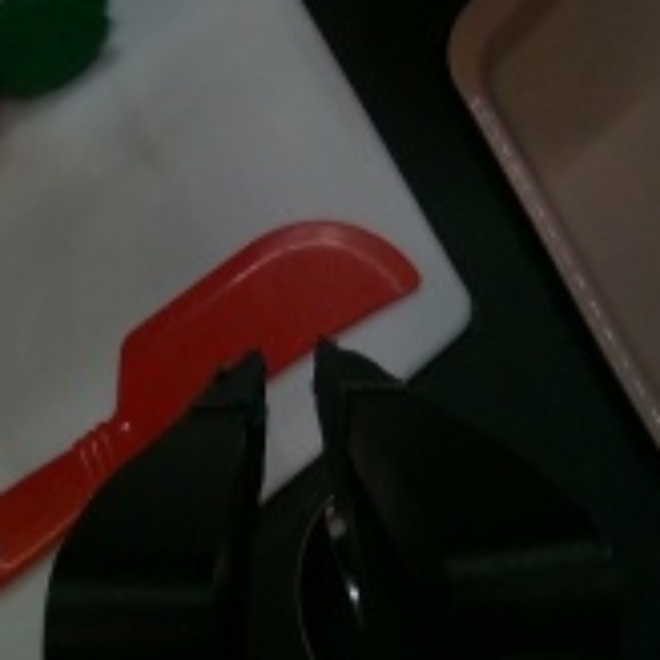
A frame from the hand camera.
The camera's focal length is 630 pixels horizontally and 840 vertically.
Is pixel 167,376 at a shallower depth than pixel 480,565?
no
Can you tell me whether the pink tray at 649,154 or pixel 130,509 is closer to the camera? Reply in plain English.
Pixel 130,509 is nearer the lens.
What is the depth value of pixel 332,541 in cm? Reply in plain English.
Around 20.9 centimeters.
Depth reading at pixel 645,589 in cm? Reply in plain English.
Its depth is about 20.4 centimeters.
Please verify whether the lens is less than 10 centimeters from pixel 492,142.
no
I want to know how far pixel 162,376 is from the camera. Use cm. Reply in plain English.
Somewhere near 22.9 centimeters.
